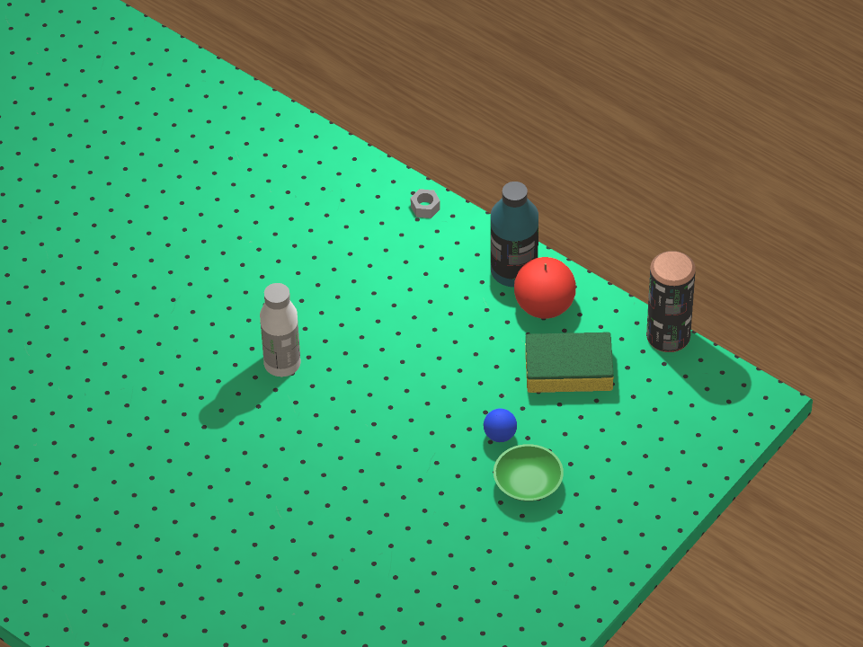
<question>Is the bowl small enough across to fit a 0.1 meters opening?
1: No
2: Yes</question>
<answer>2</answer>
